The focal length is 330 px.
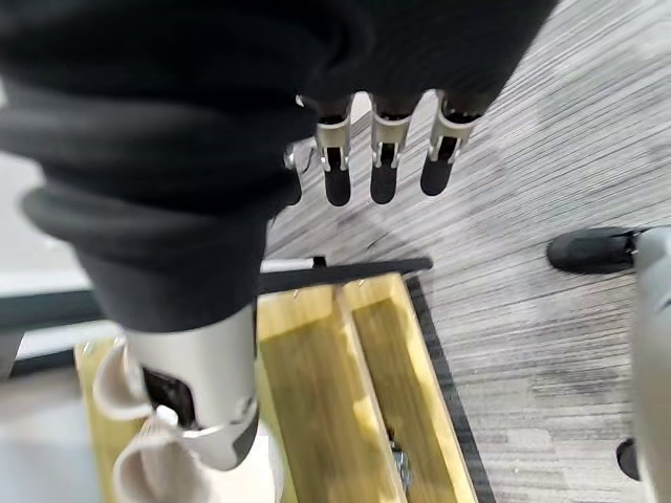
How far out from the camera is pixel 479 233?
0.61 metres

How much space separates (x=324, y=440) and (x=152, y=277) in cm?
50.9

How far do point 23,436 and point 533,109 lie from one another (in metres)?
0.84

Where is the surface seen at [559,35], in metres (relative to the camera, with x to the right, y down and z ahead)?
(0.377, -0.370, 0.514)

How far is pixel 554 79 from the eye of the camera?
20.56 inches

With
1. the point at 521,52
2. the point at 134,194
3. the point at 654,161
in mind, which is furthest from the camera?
the point at 654,161

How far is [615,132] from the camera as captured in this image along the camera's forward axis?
18.81 inches

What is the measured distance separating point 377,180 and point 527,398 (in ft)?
1.93

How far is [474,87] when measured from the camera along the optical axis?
0.258 ft

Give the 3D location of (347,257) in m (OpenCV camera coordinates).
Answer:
(0.068, -0.029, 0.812)

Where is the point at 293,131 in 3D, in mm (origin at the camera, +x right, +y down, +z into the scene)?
(-5, -25, 60)

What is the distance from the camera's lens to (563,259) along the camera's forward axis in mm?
516

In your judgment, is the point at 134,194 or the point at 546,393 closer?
the point at 134,194

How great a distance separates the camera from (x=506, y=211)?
0.58 m

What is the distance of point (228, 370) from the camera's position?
0.233ft

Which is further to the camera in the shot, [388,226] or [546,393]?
[388,226]

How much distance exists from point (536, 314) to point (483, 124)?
34.6 centimetres

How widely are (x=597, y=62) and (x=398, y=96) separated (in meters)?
0.62

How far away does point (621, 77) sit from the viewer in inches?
18.46

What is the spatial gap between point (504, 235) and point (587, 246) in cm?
12.0

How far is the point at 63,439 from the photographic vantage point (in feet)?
1.28

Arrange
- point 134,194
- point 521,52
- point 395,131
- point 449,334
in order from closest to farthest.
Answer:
point 134,194 → point 521,52 → point 395,131 → point 449,334

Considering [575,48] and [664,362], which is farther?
[575,48]
